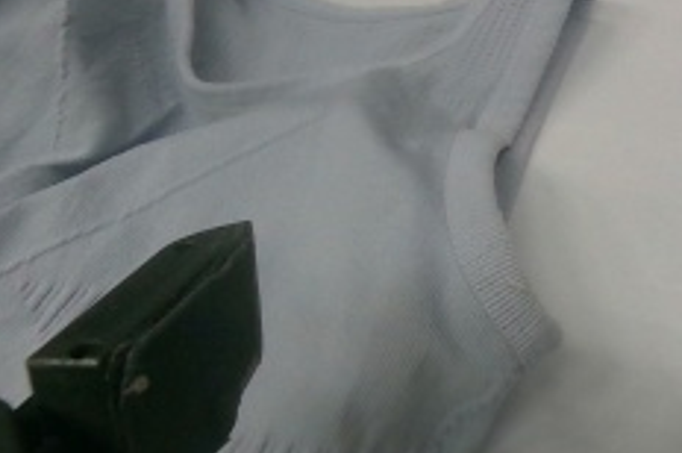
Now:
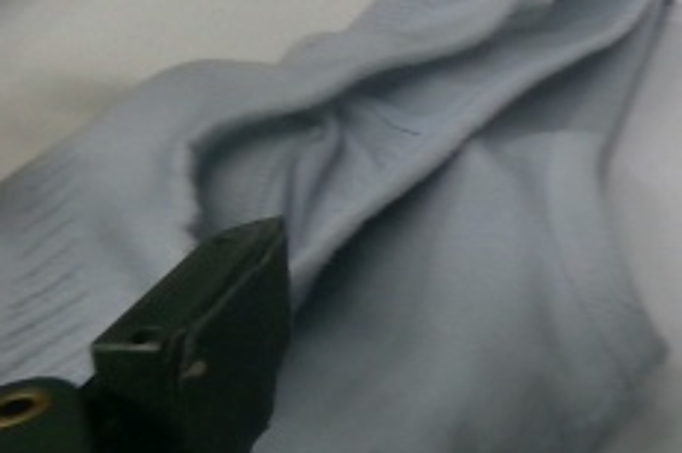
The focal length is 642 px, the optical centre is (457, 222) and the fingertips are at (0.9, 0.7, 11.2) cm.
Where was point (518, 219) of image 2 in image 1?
[415, 211]
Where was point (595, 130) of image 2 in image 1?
[500, 129]
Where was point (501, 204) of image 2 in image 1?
[398, 196]
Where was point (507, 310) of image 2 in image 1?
[397, 295]
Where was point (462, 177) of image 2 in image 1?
[362, 167]
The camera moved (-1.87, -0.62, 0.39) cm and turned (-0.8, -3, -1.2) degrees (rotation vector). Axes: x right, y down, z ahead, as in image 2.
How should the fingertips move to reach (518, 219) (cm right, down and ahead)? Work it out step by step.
Same point in image 1: (415, 211)
Lens distortion: small
Without the rotation = (415, 211) rotated by (0.8, 3, 1.2) degrees = (449, 202)
Shift in x = 449 - 518 = -69 px
Pixels from centre = 449 - 457 = -8 px
Depth = (focal length · move right - pixels from centre · move ahead) / shift = (642 · (-1.87) - (-8) · 0.39) / (-69) = (-1200.54 - (-3.12)) / (-69) = -1197.42 / (-69) = 17.4 cm
Right of the camera = (x - centre x) · depth / focal length = (518 - 457) · 17.4 / 642 = 1.7 cm
Down from the camera = (y - centre y) · depth / focal length = (219 - 222) · 17.4 / 642 = -0.1 cm
From the fingertips = (right, down, depth) - fingertips = (1.7, -0.1, 17.4) - (0.9, 0.7, 11.2) = (0.8, -0.8, 6.2) cm
Between the fingers? no
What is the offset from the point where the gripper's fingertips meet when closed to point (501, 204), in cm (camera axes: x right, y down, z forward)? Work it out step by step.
Same point in image 1: (398, 196)
Lens distortion: small
Without the rotation = (398, 196) rotated by (0.8, 3, 1.2) degrees = (432, 186)
Shift in x = 432 - 501 = -69 px
Pixels from centre = 432 - 457 = -25 px
Depth = (focal length · move right - pixels from centre · move ahead) / shift = (642 · (-1.87) - (-25) · 0.39) / (-69) = (-1200.54 - (-9.75)) / (-69) = -1190.79 / (-69) = 17.3 cm
Right of the camera = (x - centre x) · depth / focal length = (501 - 457) · 17.3 / 642 = 1.2 cm
Down from the camera = (y - centre y) · depth / focal length = (204 - 222) · 17.3 / 642 = -0.5 cm
From the fingertips = (right, down, depth) - fingertips = (1.2, -0.5, 17.3) - (0.9, 0.7, 11.2) = (0.3, -1.2, 6.1) cm
Between the fingers? no
